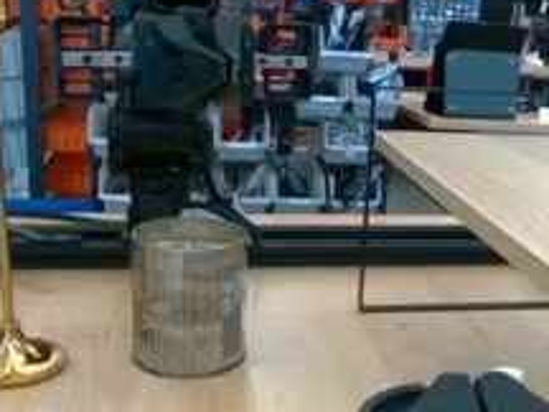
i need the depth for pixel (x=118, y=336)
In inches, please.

24.1 inches

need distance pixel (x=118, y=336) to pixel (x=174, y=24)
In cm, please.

22.4 centimetres

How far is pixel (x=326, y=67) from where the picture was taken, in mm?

2427 millimetres

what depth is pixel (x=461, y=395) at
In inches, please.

3.7 inches

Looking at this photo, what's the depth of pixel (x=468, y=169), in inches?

20.1 inches

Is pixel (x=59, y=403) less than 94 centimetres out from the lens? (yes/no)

yes

